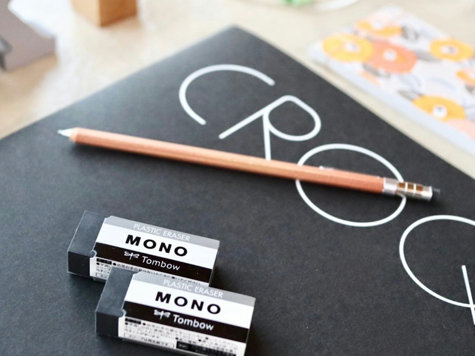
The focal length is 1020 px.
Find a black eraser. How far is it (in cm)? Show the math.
Location: (139, 250)
Edges: (71, 242), (215, 259)
Size in the image = sqrt((215 - 71)^2 + (259 - 242)^2) = 145 px
Actual size ≈ 4.4 cm
Distance = focal length * actual size / size in the image = 1020 * 4.4 / 145 = 31.0 cm
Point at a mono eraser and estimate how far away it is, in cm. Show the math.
Location: (175, 315)
Edges: (100, 298), (248, 332)
Size in the image = sqrt((248 - 100)^2 + (332 - 298)^2) = 152 px
Actual size ≈ 4.4 cm
Distance = focal length * actual size / size in the image = 1020 * 4.4 / 152 = 29.5 cm
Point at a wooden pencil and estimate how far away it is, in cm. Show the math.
Location: (247, 162)
Edges: (58, 132), (434, 192)
Size in the image = sqrt((434 - 58)^2 + (192 - 132)^2) = 381 px
Actual size ≈ 12.9 cm
Distance = focal length * actual size / size in the image = 1020 * 12.9 / 381 = 34.5 cm
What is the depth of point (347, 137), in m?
0.365
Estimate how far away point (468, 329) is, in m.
0.314
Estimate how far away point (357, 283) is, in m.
0.320
